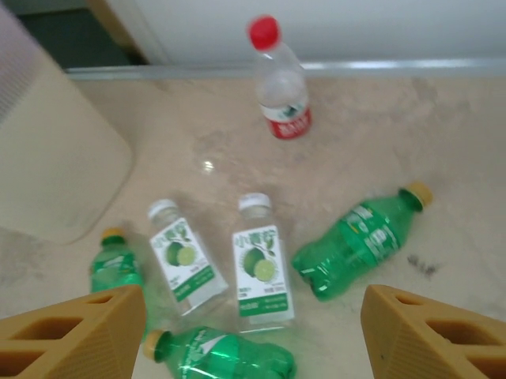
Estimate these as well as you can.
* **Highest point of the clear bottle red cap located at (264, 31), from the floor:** 7.0 inches
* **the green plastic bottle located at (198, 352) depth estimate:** 11.6 inches
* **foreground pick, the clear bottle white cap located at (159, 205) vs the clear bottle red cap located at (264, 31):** the clear bottle red cap
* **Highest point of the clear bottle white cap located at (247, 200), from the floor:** 1.6 inches
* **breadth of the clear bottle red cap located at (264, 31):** 1.2 inches
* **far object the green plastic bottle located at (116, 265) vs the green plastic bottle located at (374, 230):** the green plastic bottle located at (116, 265)
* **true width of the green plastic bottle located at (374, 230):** 2.2 inches
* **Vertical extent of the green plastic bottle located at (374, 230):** 2.4 inches
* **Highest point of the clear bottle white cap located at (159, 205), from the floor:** 1.6 inches
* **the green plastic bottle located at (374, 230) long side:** 6.3 inches
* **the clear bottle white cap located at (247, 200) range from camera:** 14.9 inches
